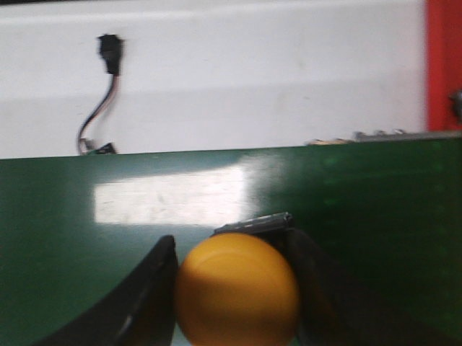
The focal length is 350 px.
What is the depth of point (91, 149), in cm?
35.5
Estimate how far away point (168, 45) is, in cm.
36.3
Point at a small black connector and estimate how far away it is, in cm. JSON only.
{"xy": [111, 43], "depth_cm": 35.6}
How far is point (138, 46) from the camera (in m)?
0.367
